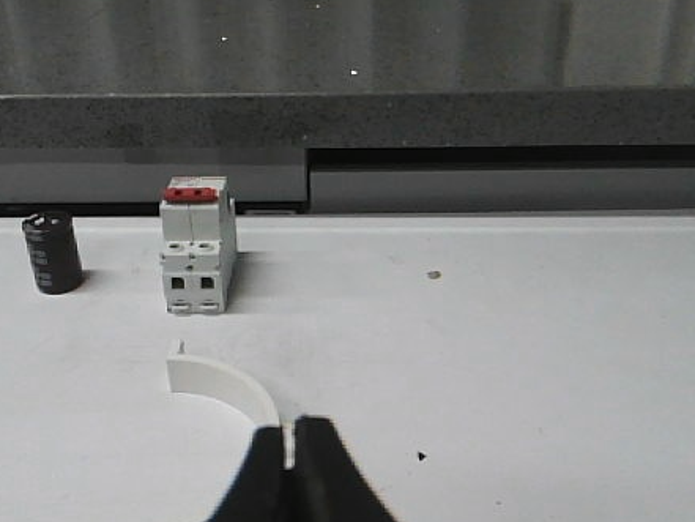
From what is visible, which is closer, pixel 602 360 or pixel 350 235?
pixel 602 360

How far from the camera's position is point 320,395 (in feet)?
1.32

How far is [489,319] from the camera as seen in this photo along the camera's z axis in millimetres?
463

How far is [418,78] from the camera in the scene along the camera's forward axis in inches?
21.82

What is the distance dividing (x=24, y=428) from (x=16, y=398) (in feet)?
0.09

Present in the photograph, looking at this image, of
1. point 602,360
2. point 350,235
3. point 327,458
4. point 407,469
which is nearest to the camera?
point 327,458

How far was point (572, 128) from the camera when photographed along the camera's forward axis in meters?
0.54

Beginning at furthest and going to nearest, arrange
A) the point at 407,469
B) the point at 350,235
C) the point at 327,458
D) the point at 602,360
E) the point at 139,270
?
the point at 350,235, the point at 139,270, the point at 602,360, the point at 407,469, the point at 327,458

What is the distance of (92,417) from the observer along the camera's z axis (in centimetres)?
38.4

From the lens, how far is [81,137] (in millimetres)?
537

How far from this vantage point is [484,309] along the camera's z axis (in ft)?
1.55

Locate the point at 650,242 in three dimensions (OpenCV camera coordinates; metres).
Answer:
(0.203, -0.013, 0.546)

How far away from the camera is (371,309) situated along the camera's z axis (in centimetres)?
47.3

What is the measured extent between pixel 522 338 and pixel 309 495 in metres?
0.37

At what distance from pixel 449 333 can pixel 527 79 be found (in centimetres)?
20.2

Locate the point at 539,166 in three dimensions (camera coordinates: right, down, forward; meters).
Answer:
(0.137, -0.067, 0.570)

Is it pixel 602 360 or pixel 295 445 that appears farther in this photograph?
pixel 602 360

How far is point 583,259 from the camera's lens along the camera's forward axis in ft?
1.73

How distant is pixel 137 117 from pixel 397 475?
314mm

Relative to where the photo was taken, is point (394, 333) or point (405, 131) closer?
point (394, 333)

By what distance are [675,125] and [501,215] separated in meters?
0.13

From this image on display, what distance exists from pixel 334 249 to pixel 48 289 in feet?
0.63

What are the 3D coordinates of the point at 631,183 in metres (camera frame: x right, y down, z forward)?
(0.202, -0.055, 0.577)
